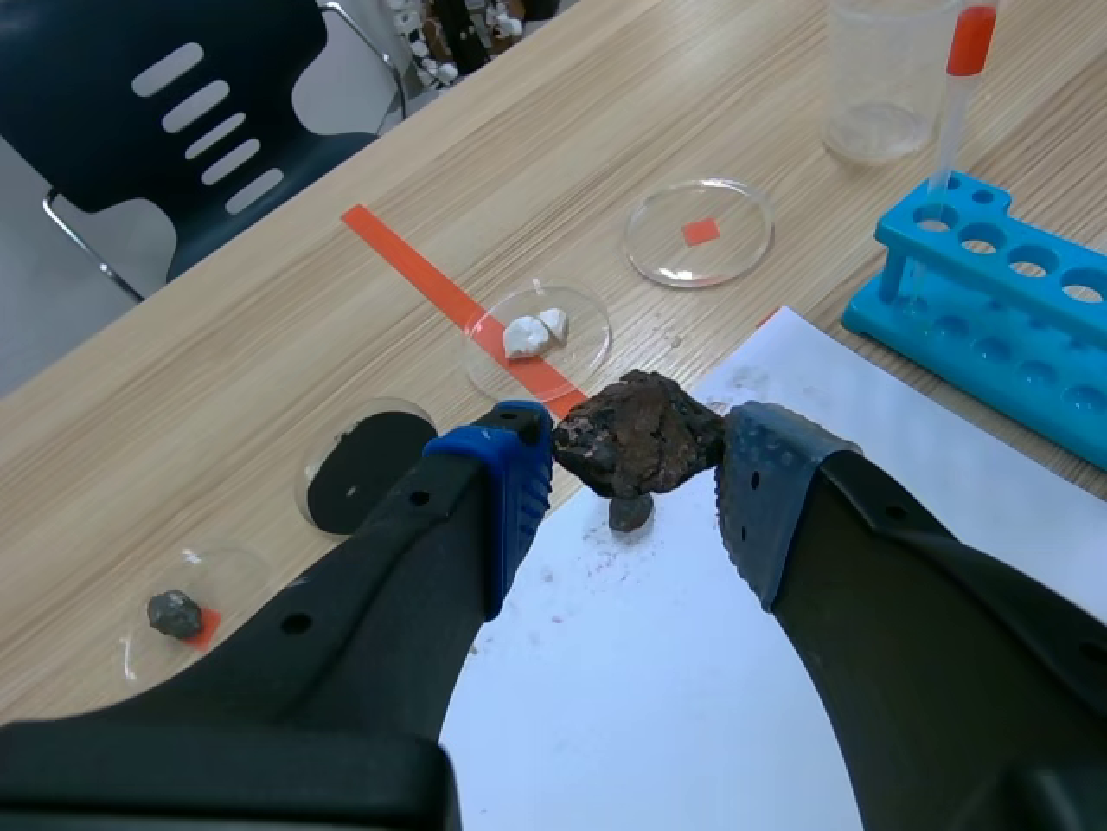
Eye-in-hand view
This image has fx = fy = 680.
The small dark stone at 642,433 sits 142 mm from the camera.
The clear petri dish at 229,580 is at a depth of 380 mm.
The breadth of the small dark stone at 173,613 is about 27 mm.
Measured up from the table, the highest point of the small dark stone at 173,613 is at 21 mm.
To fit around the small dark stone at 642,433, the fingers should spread 30 mm.
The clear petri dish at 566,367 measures 93 mm across.
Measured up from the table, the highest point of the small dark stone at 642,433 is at 199 mm.
